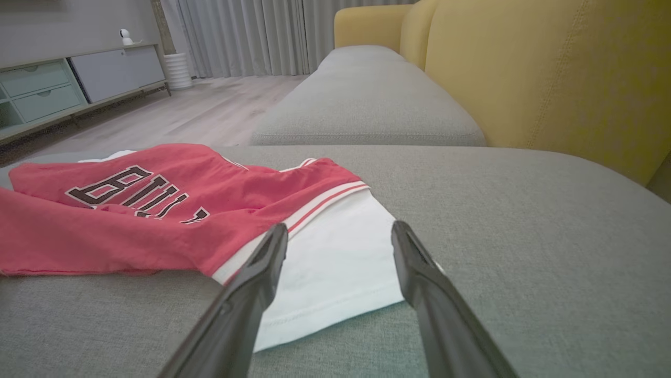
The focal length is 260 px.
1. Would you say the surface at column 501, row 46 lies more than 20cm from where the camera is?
yep
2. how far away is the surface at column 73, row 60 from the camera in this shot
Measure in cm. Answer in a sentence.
The surface at column 73, row 60 lies at roughly 166.7cm from the camera.
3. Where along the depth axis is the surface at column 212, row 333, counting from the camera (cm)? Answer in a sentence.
The surface at column 212, row 333 is at a depth of 6.1cm.
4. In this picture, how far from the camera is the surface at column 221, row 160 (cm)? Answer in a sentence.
In this image, the depth of the surface at column 221, row 160 is roughly 27.2cm.
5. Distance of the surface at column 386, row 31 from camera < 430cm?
yep
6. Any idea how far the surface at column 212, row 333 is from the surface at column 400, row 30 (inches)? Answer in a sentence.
As the crow flies, the surface at column 212, row 333 to the surface at column 400, row 30 is 112.1in.
